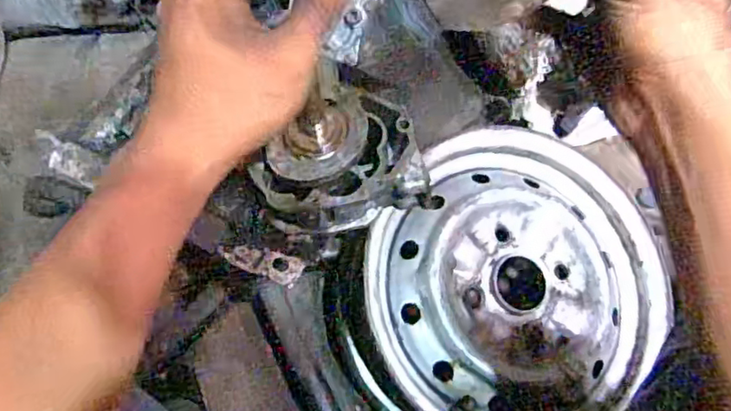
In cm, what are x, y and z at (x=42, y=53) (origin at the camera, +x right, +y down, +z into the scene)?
(-52.1, -24.7, 99.4)

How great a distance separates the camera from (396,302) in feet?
2.09

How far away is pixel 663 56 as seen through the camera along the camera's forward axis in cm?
25.5

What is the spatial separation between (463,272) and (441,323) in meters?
0.06

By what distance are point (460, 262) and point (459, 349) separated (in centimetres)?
9.2

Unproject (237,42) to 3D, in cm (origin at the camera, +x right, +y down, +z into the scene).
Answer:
(-5.6, -7.3, 26.9)

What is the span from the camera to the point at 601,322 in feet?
2.14

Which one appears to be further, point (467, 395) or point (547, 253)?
point (547, 253)

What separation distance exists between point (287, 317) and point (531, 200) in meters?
0.32

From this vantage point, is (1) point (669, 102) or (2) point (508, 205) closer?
(1) point (669, 102)

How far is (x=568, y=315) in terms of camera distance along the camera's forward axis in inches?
25.84

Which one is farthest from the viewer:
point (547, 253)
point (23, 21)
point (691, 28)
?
point (23, 21)

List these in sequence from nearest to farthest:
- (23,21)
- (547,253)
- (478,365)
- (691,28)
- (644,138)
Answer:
(691,28), (644,138), (478,365), (547,253), (23,21)

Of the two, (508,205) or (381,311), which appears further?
(508,205)

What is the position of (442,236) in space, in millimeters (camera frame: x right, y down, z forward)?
(82, 33, 635)

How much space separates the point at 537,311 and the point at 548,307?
1.5 cm

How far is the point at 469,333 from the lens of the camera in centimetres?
62.8

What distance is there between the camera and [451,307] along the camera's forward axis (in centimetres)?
62.9

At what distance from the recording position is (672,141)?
0.878 ft

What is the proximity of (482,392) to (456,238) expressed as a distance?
0.16 meters

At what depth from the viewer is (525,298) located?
2.591 ft

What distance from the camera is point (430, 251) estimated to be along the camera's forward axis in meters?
0.63

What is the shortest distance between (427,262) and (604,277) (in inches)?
8.49
